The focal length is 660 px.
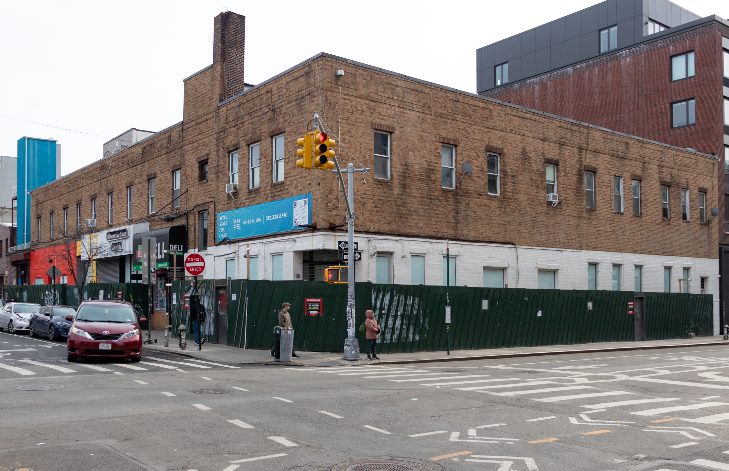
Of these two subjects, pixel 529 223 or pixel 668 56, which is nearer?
pixel 529 223

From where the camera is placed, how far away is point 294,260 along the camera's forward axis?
23.6 metres

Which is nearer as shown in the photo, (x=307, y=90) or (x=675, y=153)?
(x=307, y=90)

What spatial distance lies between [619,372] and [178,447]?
42.4ft

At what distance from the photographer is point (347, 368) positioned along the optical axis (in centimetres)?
1759

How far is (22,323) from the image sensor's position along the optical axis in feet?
93.4

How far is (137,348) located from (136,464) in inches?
434

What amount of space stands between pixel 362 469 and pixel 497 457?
165cm

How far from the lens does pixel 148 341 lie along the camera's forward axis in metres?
23.6

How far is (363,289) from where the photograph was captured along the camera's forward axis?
69.5 ft

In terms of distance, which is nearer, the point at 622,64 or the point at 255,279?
the point at 255,279

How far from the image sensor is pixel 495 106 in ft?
92.6

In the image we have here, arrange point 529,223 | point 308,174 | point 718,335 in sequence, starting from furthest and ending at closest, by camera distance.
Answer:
1. point 718,335
2. point 529,223
3. point 308,174

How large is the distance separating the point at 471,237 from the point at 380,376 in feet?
40.7

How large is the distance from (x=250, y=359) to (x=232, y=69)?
1510 cm

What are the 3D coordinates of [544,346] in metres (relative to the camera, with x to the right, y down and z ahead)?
(7.09, 4.39, 25.95)

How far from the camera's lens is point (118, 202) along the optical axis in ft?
122

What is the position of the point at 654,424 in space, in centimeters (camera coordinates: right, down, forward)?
(427, 277, 969)

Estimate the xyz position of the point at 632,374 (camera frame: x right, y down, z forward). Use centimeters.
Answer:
(671, 349, 1652)

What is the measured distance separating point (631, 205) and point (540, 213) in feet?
24.0

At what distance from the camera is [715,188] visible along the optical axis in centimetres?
3894

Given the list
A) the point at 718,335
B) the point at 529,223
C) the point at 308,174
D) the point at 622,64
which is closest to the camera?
the point at 308,174

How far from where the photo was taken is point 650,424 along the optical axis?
31.8 ft
